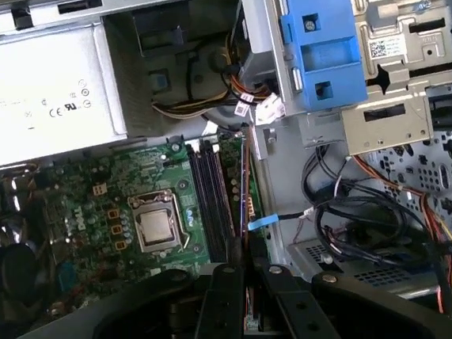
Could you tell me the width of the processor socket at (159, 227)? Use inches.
Approximately 2.0 in
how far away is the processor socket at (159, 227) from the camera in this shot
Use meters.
Approximately 0.350 m
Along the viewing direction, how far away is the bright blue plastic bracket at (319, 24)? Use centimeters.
Approximately 19.7 cm
